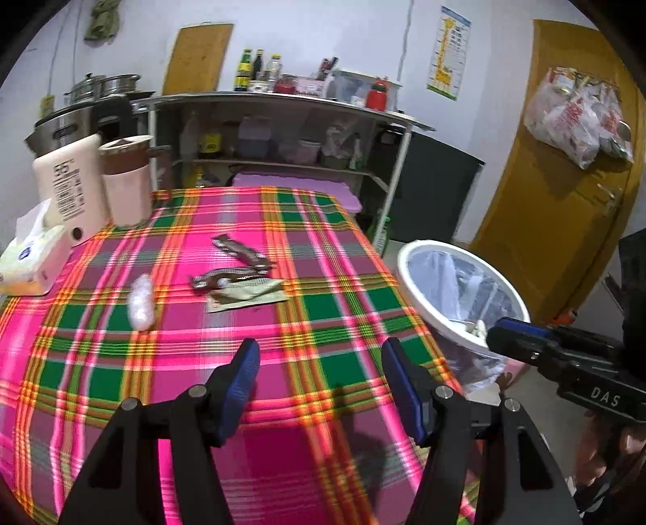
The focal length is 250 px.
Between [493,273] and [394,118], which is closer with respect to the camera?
[493,273]

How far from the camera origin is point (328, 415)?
0.17 meters

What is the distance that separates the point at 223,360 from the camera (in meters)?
0.19

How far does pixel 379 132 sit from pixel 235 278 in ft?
4.18

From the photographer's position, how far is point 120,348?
0.16 meters

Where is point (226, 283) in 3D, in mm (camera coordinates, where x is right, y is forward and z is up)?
(-96, 243, -6)

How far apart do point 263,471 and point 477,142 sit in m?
1.84

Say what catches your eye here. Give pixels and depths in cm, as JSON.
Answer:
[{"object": "white crumpled wad", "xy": [141, 303], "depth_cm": 18.2}, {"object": "plaid-covered counter", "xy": [323, 364], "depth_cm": 20.2}, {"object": "flat greenish packet", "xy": [250, 297], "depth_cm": 23.7}]

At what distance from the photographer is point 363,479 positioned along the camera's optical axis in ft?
0.42

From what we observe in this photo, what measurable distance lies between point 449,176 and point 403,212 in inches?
14.58

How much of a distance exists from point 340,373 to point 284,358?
0.05m

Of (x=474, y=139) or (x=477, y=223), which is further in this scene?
(x=477, y=223)

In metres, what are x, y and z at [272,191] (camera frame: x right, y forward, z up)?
(-0.091, 0.452, 0.166)

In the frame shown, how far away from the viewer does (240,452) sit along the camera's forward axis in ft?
0.43

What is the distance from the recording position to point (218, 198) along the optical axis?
0.41 meters

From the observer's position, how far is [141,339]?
0.582 ft

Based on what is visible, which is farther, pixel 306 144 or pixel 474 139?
pixel 474 139

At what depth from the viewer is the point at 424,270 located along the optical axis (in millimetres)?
417
